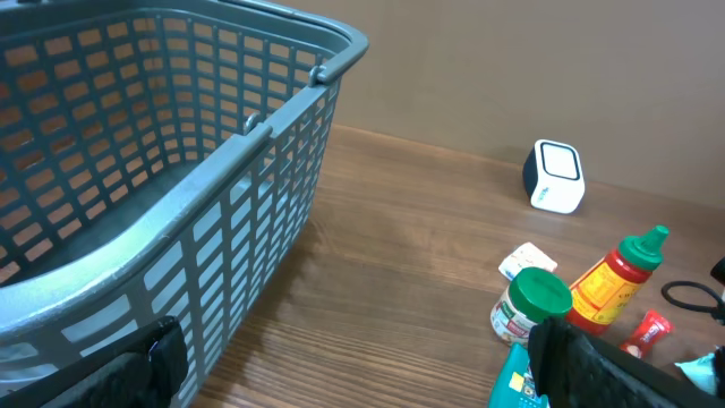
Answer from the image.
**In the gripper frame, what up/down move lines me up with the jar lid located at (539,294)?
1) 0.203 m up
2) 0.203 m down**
2

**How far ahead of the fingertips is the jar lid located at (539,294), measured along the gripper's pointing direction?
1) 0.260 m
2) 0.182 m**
1

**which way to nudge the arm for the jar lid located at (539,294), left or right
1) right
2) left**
1

